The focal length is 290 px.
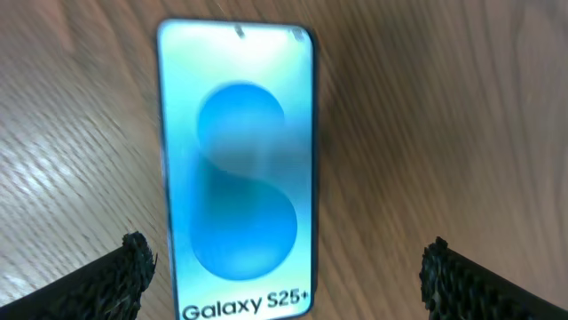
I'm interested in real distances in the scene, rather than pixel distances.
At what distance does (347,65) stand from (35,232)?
174 mm

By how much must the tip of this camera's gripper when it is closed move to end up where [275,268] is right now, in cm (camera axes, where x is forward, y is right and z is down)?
(6.3, -0.5, 2.5)

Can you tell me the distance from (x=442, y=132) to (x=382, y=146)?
0.148 feet

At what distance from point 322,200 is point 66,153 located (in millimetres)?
130

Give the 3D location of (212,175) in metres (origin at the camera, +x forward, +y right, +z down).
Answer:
(0.142, -0.036, 0.007)

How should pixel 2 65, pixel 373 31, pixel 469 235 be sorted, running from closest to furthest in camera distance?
pixel 2 65, pixel 373 31, pixel 469 235

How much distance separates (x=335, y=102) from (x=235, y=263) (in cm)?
10.2

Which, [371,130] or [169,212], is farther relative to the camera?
[371,130]

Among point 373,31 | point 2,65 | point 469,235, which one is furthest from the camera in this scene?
point 469,235

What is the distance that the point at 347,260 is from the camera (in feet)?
0.586

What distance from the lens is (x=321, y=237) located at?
0.562 feet

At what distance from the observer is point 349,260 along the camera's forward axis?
179mm

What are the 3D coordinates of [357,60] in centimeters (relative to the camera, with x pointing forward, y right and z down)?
(16.2, 4.0, -5.6)

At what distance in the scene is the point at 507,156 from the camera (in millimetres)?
202

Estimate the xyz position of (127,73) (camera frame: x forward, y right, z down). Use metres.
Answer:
(0.132, -0.073, -0.040)

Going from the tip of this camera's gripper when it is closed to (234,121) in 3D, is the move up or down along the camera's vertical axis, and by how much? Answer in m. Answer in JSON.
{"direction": "up", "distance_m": 0.053}

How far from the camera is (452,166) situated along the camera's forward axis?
190mm

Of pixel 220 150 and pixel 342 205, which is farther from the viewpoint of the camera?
pixel 342 205

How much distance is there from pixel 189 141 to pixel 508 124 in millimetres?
211

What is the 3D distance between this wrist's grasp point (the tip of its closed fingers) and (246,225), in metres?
0.058

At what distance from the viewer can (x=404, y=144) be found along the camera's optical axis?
17.8cm

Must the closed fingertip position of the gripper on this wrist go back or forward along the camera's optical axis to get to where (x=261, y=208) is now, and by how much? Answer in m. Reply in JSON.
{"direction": "forward", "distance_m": 0.055}

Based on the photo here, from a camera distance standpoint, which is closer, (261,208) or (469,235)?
(261,208)

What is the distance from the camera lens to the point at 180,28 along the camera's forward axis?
0.130 metres

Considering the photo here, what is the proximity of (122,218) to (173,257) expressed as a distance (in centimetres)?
3.1

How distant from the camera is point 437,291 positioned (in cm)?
8.9

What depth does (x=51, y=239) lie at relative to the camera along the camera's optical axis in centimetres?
13.2
